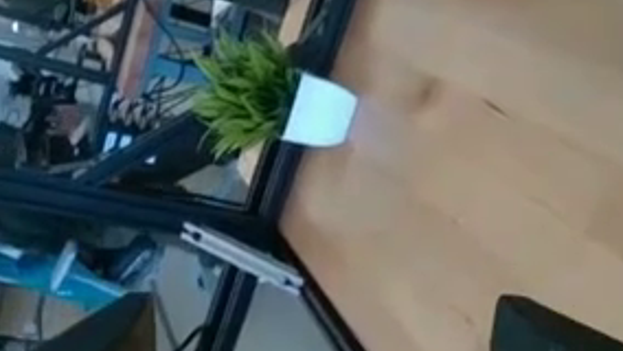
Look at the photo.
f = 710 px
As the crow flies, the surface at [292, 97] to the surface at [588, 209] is 32 centimetres.
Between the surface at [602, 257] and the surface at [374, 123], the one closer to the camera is the surface at [602, 257].
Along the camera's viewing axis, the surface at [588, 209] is 43 centimetres out.
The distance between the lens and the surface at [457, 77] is 58 centimetres.
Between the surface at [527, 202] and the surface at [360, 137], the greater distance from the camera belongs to the surface at [360, 137].
